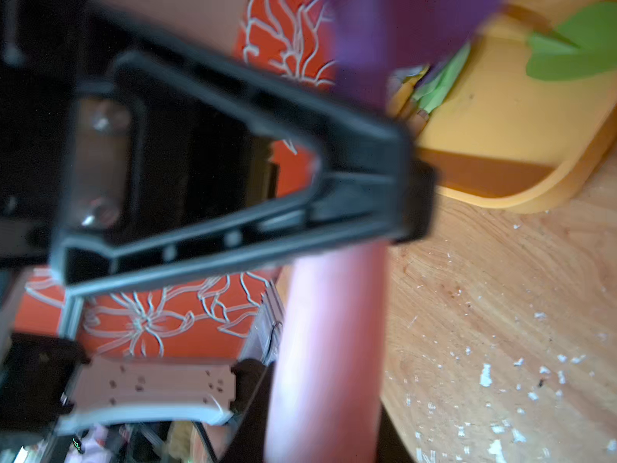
the camera and the spot at pixel (478, 353) more than 70 cm apart? Write 1 for yes and 0 for no.
0

Checking: how far is the spot at pixel (434, 250) from the green shovel at (586, 43)?
around 24.0 cm

Give me the depth of the green shovel at (586, 43).
around 24.2 cm

